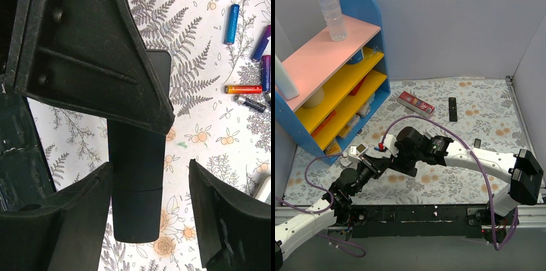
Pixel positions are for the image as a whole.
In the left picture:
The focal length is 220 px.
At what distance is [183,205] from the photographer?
28.8 cm

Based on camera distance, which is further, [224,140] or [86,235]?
[224,140]

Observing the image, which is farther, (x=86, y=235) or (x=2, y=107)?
(x=2, y=107)

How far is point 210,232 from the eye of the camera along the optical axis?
0.091 meters

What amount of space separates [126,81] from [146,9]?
184 mm

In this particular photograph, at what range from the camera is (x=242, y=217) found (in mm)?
59

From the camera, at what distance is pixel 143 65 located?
0.115 metres

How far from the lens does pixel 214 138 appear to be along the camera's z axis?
10.85 inches

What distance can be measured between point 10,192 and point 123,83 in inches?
9.91

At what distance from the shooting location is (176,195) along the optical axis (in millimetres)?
286

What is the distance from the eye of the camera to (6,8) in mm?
99

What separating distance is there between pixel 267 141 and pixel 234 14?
0.528 ft

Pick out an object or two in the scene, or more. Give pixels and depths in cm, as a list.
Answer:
- slim black bar-shaped remote (136, 186): 15.4 cm

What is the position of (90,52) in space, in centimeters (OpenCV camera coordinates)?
(-2.2, -4.0, 11.0)

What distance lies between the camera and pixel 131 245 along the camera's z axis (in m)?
0.299

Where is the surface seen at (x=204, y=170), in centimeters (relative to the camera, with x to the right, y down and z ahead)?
(3.8, 1.9, 12.0)

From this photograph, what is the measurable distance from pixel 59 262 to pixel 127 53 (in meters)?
0.093

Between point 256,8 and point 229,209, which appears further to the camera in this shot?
point 256,8
